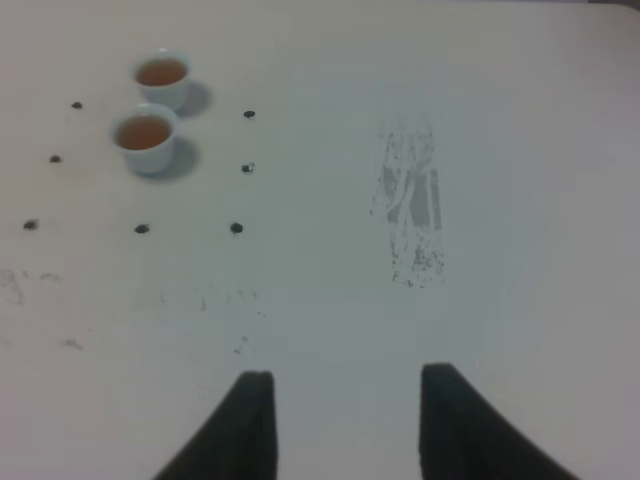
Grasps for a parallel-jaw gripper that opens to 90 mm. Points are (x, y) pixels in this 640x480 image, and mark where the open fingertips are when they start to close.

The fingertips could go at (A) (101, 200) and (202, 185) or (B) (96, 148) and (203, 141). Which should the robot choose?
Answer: B

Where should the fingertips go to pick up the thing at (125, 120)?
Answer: [[102, 164], [196, 141]]

